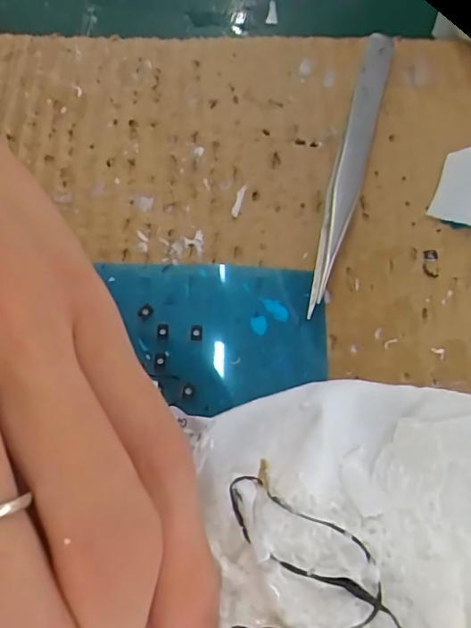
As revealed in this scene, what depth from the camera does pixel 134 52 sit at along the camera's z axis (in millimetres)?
165

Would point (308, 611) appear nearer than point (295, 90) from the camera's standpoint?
Yes

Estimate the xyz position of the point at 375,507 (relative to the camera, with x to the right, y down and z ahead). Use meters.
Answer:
(0.030, 0.042, 0.108)

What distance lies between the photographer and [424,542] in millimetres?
106

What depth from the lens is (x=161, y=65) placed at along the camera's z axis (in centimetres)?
16.2

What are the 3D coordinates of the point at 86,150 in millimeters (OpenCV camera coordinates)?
(-45, -49, 150)

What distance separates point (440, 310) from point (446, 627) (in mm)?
74

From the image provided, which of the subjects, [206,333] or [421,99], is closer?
[206,333]

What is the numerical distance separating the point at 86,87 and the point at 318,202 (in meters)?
0.083

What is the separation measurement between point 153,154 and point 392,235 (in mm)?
74

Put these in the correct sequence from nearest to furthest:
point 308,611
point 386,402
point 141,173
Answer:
point 308,611, point 386,402, point 141,173

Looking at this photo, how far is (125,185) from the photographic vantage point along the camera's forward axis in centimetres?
14.6

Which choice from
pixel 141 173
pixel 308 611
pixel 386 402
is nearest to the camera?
pixel 308 611

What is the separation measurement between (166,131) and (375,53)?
0.074 m

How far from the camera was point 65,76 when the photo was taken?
0.527ft

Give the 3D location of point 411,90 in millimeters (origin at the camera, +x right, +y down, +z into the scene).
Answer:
(57, -72, 160)

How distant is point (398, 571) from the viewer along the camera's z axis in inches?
3.98

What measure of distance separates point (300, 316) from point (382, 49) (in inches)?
3.92

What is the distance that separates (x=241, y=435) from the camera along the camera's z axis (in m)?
0.113

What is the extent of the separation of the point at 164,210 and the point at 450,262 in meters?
0.082

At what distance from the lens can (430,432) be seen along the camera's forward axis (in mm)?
116

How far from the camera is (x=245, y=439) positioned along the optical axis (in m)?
0.113

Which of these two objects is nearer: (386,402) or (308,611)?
(308,611)
